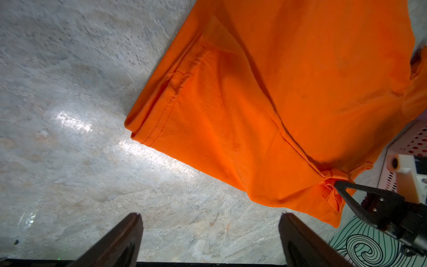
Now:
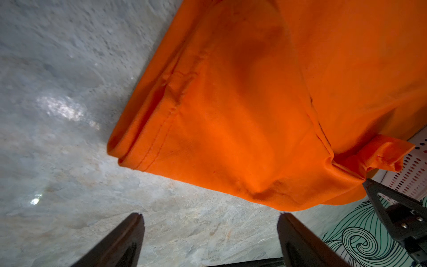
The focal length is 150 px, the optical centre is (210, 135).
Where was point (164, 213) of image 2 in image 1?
[170, 195]
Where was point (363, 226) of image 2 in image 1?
[366, 233]
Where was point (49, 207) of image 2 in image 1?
[83, 178]
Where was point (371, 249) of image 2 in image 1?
[377, 258]
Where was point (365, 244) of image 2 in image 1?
[370, 252]
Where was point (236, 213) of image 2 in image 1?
[233, 204]
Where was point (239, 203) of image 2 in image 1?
[235, 194]
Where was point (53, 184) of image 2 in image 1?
[90, 159]
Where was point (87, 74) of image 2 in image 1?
[123, 76]
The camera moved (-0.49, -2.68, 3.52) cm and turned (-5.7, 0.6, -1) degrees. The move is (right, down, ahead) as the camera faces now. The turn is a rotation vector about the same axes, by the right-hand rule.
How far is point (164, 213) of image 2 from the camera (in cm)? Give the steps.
Same point in image 1: (170, 195)
Lens distortion: small, but non-square pixels can throw off triangulation
Depth ≈ 16.1 cm
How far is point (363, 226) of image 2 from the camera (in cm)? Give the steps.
Same point in image 1: (366, 233)
Lens distortion: small, but non-square pixels can throw off triangulation
Depth ≈ 60.5 cm
